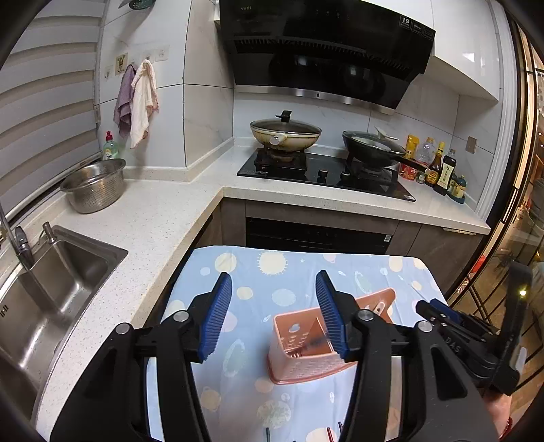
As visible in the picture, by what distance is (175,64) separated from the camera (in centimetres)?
48.3

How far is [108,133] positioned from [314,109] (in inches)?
40.46

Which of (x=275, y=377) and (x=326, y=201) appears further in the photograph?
(x=326, y=201)

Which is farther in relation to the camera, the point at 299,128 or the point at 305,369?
the point at 299,128

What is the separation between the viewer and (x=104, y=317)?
0.25m

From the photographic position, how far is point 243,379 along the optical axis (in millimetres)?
261

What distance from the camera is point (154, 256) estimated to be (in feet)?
1.29

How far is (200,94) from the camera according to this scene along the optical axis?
65.9cm

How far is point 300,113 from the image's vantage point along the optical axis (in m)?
1.06

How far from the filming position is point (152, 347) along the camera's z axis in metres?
0.06

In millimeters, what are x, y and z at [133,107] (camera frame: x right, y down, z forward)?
(-466, -378, 510)

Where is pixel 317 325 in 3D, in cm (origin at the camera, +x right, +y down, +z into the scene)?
(6.0, 14.2, 25.3)

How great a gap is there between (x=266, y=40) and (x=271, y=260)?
87.1 cm

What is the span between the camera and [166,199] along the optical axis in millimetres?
600

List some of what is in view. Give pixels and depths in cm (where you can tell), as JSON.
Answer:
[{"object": "dark blurred utensil", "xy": [315, 340], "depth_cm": 26.4}, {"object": "colander", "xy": [94, 185], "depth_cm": 46.4}, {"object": "pink slotted utensil basket", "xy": [299, 357]}, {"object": "blue patterned cloth", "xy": [258, 272], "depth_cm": 46.1}, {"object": "steel sink", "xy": [58, 272]}]

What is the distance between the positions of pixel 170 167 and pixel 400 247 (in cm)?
97.5

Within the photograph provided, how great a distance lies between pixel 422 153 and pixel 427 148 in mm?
52

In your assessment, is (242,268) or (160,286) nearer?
(160,286)
